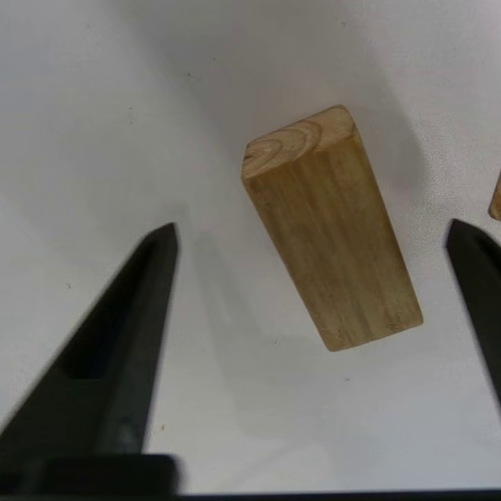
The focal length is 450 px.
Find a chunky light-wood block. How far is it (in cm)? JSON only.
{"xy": [307, 175], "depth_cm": 10.3}
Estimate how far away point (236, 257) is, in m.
0.149
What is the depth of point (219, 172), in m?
0.133
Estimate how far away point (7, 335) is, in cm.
16.6
